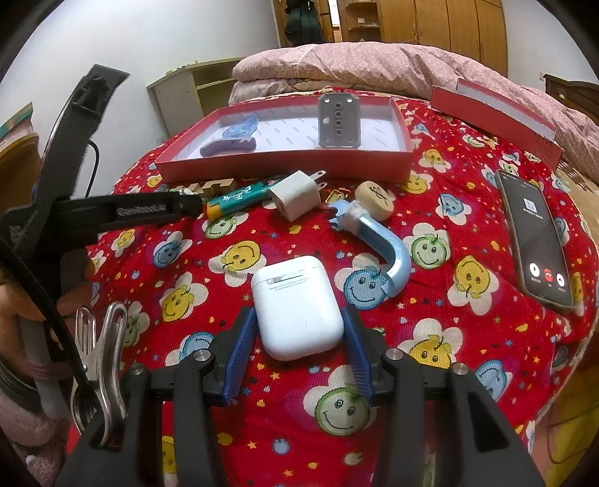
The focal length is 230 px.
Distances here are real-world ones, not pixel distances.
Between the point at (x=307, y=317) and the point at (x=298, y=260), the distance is 3.3 cm.
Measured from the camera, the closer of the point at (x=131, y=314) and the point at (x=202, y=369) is the point at (x=202, y=369).
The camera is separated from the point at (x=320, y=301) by 11.3 cm.
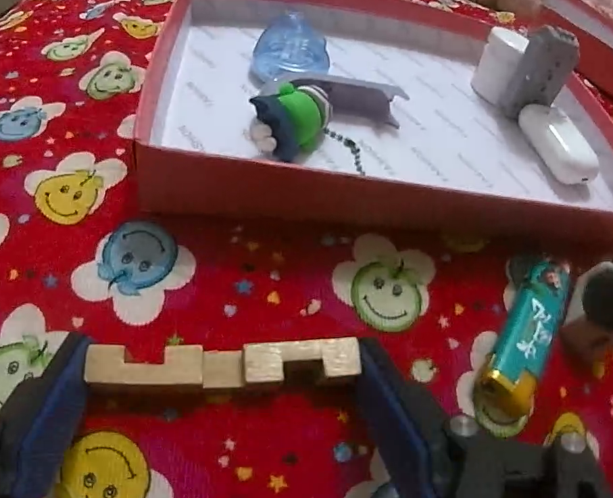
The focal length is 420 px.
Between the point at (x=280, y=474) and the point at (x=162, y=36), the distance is 17.6 cm.
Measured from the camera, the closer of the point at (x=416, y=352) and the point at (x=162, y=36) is the point at (x=416, y=352).
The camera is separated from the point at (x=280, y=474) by 10.4 cm.
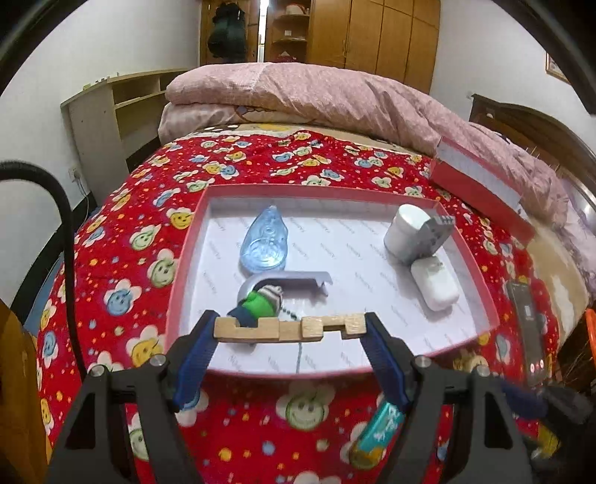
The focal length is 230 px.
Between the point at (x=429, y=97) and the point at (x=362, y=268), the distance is 83.6 cm.
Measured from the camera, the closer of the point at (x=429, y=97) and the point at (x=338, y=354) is the point at (x=338, y=354).
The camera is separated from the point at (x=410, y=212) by 20.1 cm.
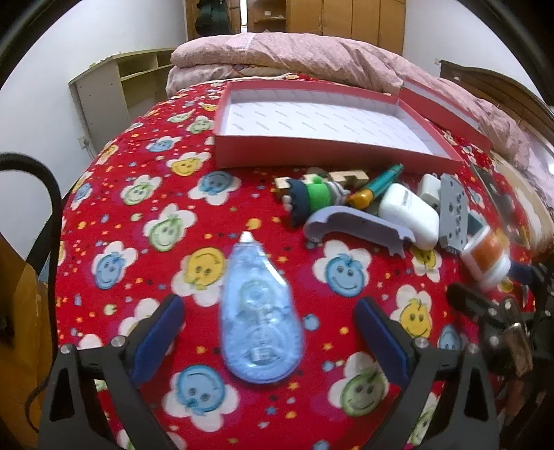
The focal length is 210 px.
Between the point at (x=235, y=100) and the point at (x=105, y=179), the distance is 20.6 cm.
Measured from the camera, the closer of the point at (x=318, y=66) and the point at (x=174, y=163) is the point at (x=174, y=163).
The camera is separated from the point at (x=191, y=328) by 10.6 cm.
